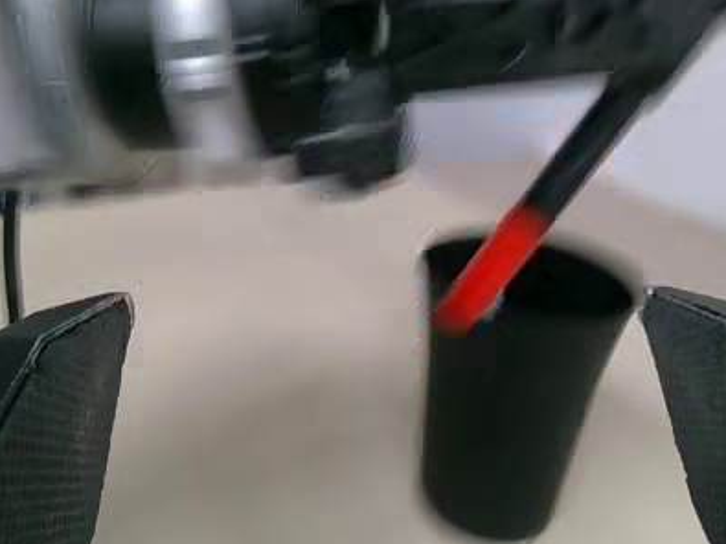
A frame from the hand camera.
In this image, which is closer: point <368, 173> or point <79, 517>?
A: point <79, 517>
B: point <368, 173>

A

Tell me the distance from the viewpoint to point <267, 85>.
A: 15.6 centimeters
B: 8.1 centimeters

A

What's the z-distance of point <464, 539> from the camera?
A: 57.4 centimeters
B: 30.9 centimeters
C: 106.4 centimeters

B

